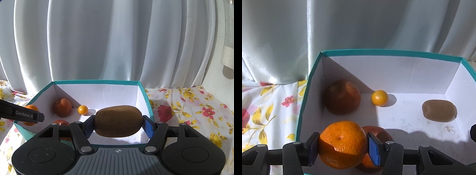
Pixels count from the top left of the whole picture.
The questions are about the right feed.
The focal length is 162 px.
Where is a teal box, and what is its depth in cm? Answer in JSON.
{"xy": [385, 53], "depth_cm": 26.7}
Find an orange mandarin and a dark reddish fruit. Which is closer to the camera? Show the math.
Orange mandarin: at (341, 144), depth ≈ 12.0 cm
Dark reddish fruit: at (342, 96), depth ≈ 27.8 cm
Depths: 12.0 < 27.8
Closer to the camera: orange mandarin
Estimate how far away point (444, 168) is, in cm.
6.2
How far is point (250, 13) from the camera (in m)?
0.222
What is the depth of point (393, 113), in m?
0.305
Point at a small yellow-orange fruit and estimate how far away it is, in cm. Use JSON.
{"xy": [380, 97], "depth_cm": 30.1}
